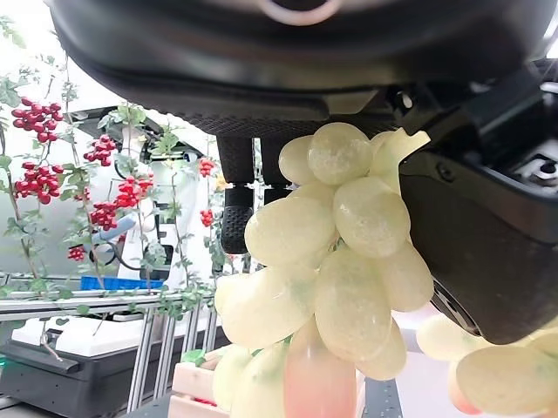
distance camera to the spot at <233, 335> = 0.081m
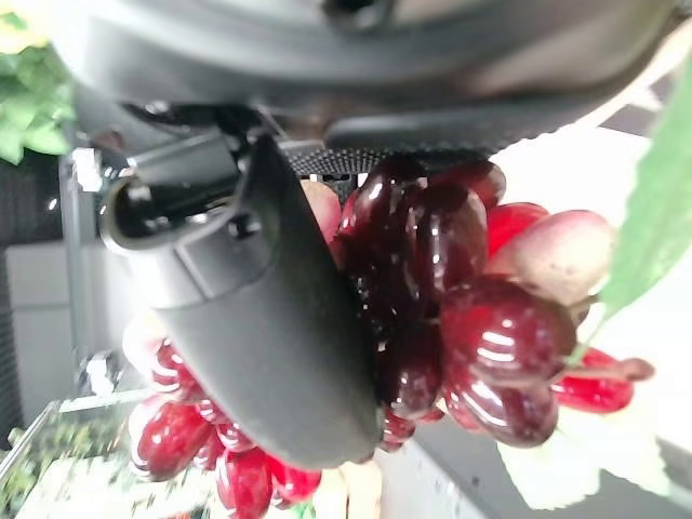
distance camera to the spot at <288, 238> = 0.062m
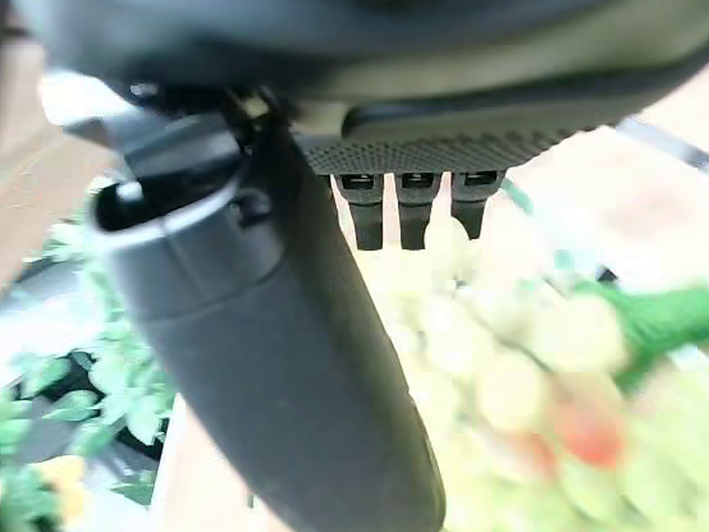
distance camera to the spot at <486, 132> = 0.063m
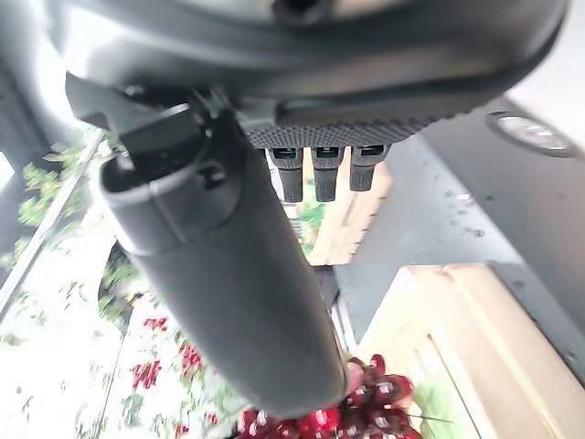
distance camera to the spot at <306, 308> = 0.082m
